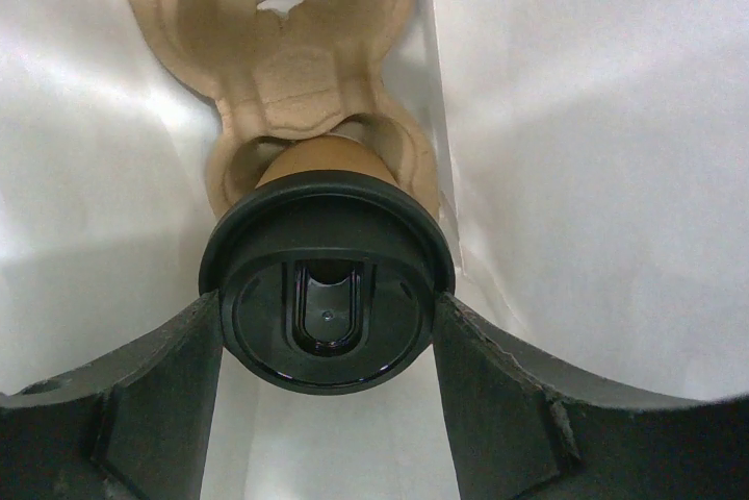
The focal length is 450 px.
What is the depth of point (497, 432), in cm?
8.8
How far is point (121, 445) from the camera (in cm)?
7.3
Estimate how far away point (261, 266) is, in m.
0.133
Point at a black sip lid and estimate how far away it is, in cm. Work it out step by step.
Pixel: (353, 292)
Endpoints: (277, 385), (370, 177)
Size in pixels = √((370 - 277)² + (385 - 177)²) = 228 px
True size ≈ 7.8 cm
Distance = focal length × true size / size in pixels = 450 × 7.8 / 228 = 15.4 cm
